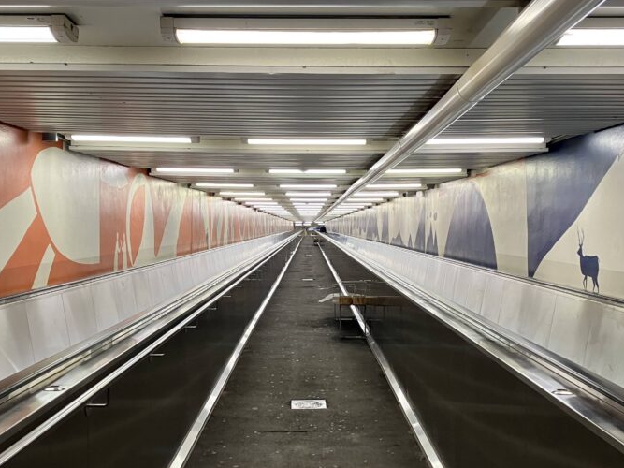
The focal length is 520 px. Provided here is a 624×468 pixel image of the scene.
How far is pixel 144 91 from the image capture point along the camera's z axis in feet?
16.1

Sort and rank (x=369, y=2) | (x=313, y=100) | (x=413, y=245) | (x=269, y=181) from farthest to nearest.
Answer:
1. (x=413, y=245)
2. (x=269, y=181)
3. (x=313, y=100)
4. (x=369, y=2)

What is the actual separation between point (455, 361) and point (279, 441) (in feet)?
6.41

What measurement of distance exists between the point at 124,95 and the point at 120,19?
154 centimetres

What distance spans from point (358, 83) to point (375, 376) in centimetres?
425

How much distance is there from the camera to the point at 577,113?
5.95 m

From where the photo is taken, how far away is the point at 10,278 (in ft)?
20.9

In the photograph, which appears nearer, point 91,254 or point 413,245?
point 91,254

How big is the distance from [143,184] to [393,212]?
12845 millimetres

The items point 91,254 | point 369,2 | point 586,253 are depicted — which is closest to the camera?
point 369,2

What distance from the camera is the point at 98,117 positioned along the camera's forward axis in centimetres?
605

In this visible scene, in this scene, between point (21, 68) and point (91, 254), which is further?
point (91, 254)

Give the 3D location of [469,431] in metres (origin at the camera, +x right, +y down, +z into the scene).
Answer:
(1.13, 1.43, 3.76)

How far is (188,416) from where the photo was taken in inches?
203

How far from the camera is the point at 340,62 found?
13.8 feet

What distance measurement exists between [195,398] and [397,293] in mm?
3066

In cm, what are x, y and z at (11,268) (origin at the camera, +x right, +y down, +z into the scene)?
(-370, 43, 638)

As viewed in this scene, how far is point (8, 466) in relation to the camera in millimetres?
1943

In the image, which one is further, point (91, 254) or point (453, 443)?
point (91, 254)

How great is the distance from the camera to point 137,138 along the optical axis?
763 centimetres

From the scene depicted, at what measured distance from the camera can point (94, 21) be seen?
363 centimetres

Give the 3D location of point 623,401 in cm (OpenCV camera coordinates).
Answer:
(125, 67, 211)

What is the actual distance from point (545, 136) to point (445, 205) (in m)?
6.94
